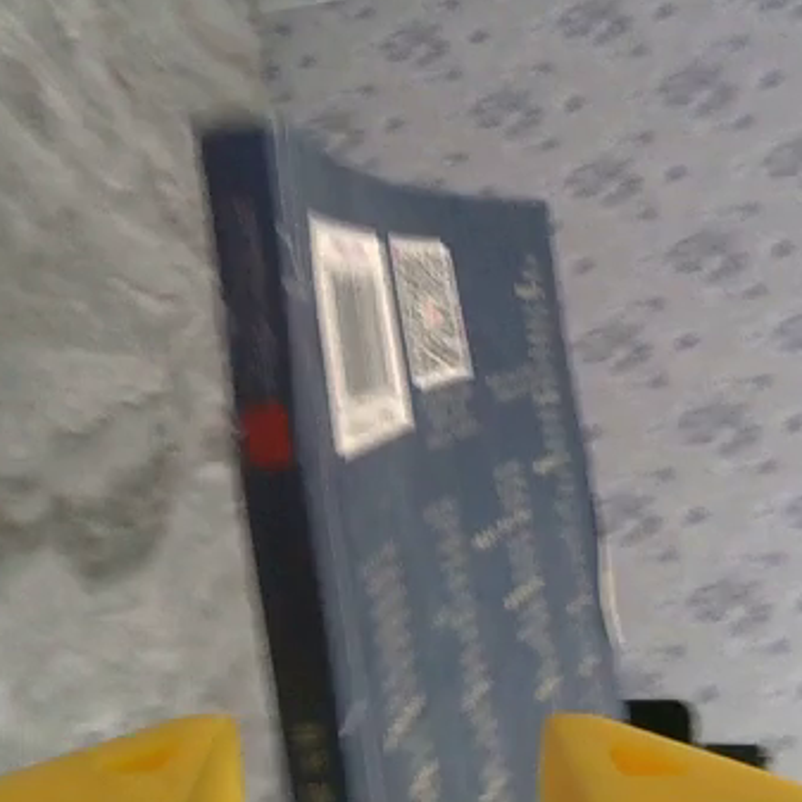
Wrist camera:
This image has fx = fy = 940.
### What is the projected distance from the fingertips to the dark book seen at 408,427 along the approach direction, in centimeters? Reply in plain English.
The forward offset of the dark book seen at 408,427 from the gripper's fingertips along the tool axis is 6.1 cm.

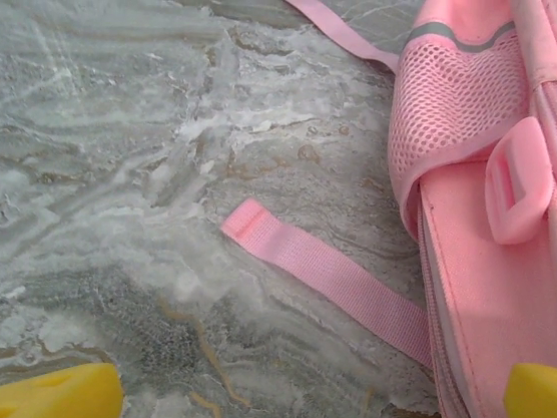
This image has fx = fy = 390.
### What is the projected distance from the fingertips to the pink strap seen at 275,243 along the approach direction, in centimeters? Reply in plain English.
The forward offset of the pink strap seen at 275,243 from the gripper's fingertips along the tool axis is 11.3 cm.

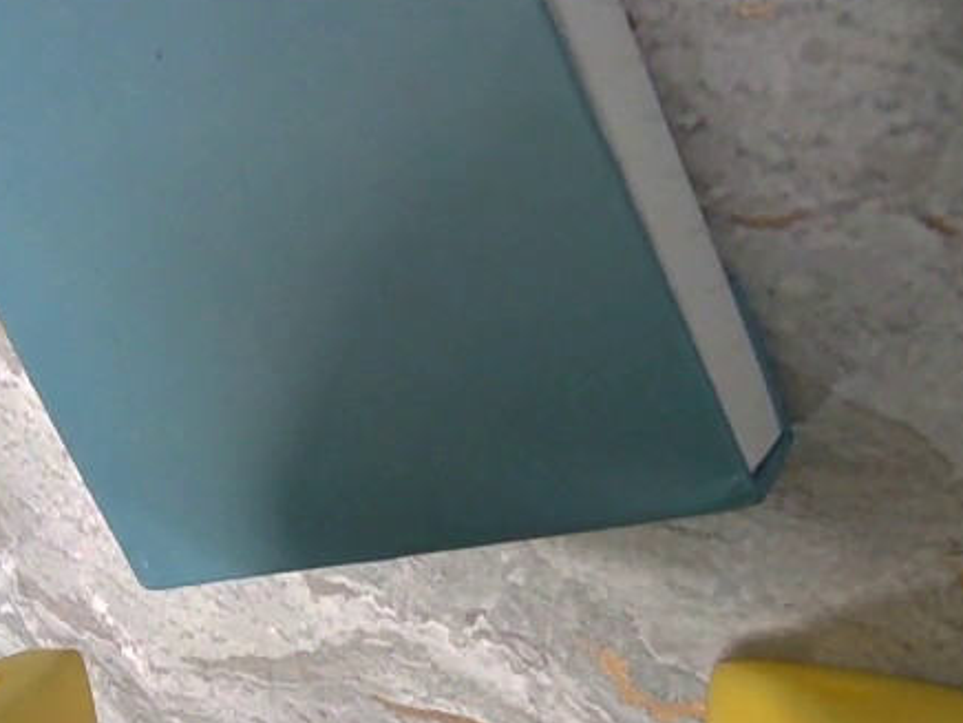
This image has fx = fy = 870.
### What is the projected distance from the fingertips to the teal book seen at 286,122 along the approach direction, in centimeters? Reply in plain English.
The forward offset of the teal book seen at 286,122 from the gripper's fingertips along the tool axis is 1.2 cm.

